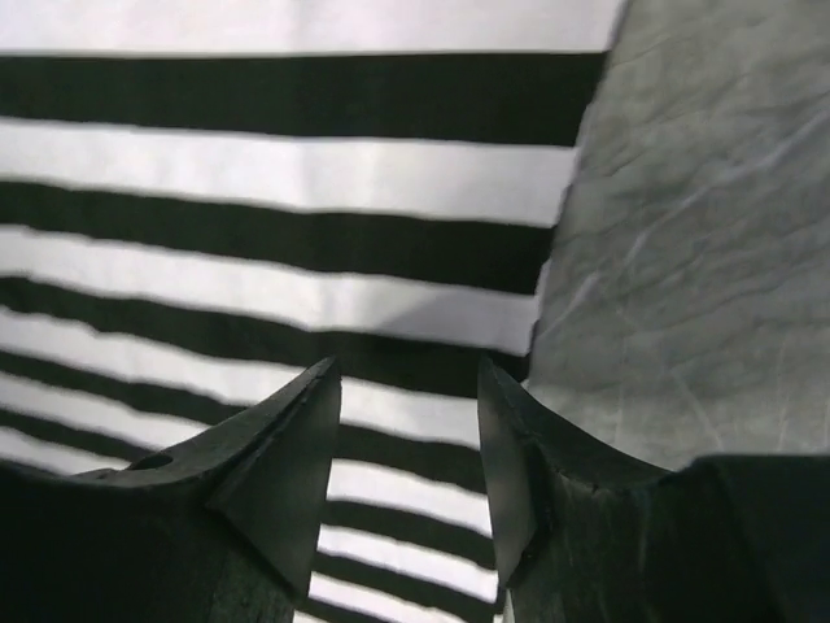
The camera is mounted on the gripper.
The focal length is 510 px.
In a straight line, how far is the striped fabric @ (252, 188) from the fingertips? roughly 7.1 cm
